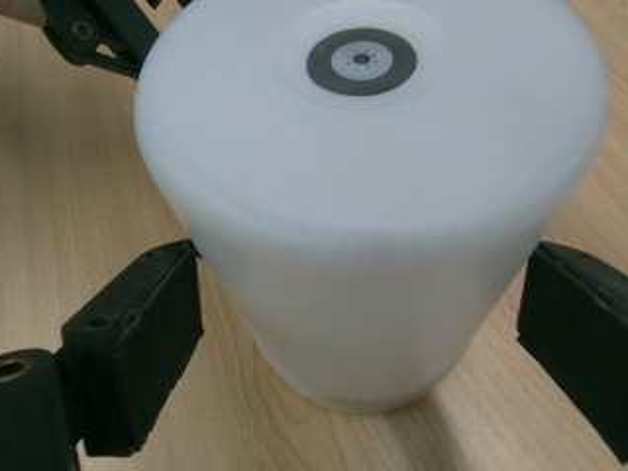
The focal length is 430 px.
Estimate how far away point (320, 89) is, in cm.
6.6
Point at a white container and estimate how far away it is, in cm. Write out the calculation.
Position in the image: (367, 189)
Endpoints: (171, 206), (560, 206)
Size in pixels = 560 - 171 = 389 px
True size ≈ 5.7 cm
Distance from the camera = focal length * true size / size in pixels = 430 * 5.7 / 389 = 6.3 cm
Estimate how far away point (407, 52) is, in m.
0.069
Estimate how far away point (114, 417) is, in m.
0.066
